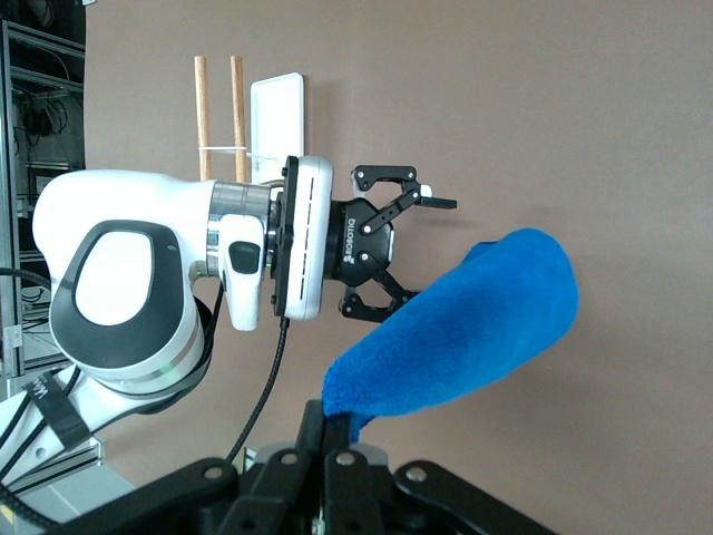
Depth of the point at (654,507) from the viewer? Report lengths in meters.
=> 0.45
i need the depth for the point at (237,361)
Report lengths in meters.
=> 0.80
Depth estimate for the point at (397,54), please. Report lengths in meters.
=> 0.56
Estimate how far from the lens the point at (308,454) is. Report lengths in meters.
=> 0.12
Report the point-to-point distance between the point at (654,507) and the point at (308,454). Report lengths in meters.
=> 0.50
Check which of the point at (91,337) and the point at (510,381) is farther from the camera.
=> point at (510,381)
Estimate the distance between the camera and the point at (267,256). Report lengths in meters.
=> 0.36
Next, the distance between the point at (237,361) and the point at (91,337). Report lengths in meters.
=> 0.52
